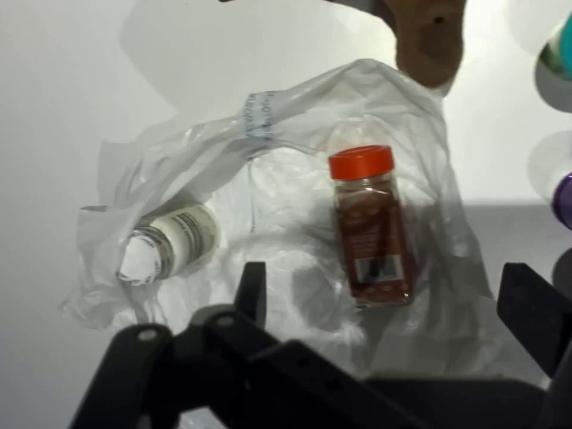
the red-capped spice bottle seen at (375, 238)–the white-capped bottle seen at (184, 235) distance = 133 mm
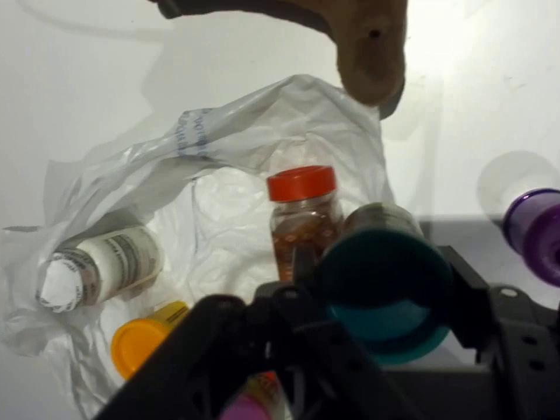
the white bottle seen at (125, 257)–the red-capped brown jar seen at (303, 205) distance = 132 mm
